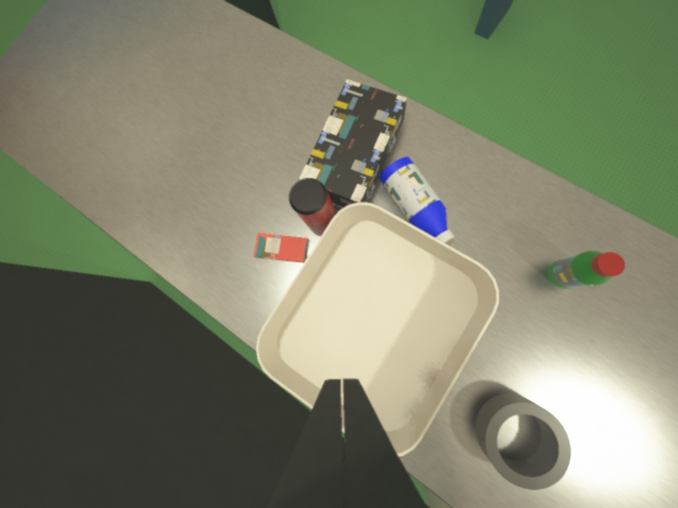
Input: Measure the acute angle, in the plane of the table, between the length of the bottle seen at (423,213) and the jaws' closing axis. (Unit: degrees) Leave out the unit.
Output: 61
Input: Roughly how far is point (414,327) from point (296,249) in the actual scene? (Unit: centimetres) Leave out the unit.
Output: 23
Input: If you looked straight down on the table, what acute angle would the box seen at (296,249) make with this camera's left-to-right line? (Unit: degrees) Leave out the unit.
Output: 8
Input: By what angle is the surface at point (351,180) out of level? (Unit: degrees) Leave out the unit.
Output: 0
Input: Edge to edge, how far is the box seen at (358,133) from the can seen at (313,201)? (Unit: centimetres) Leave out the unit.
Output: 1
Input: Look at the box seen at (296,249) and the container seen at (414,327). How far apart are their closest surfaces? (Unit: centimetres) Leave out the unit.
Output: 2
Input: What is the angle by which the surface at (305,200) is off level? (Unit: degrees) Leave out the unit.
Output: 0
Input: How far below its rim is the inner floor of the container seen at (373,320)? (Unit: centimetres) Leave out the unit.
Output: 8
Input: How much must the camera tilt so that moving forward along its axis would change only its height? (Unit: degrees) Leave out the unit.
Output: 12
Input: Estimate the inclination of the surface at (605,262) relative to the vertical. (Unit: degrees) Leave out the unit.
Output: 89
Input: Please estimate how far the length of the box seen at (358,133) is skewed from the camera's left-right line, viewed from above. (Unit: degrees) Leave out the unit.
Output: 66
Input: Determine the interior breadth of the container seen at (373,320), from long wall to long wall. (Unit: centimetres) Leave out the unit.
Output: 25
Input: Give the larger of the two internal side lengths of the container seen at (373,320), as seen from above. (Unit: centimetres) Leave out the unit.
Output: 28
